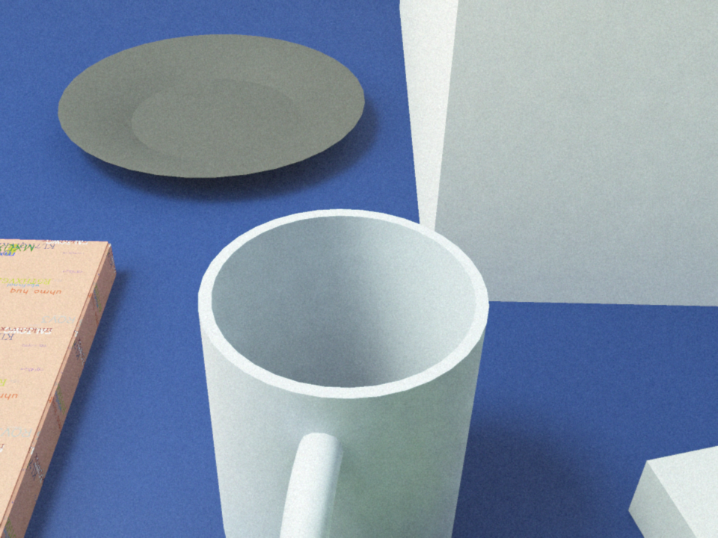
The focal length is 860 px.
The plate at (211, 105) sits 45.4 centimeters from the camera.
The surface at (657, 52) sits 27.7 centimeters from the camera.
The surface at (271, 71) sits 47.7 centimeters from the camera.
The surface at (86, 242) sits 33.8 centimeters from the camera.
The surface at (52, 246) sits 33.6 centimeters from the camera.
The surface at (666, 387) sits 30.8 centimeters from the camera.
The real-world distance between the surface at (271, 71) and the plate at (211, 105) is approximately 4.4 centimeters.
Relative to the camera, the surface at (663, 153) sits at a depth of 30.0 centimeters.
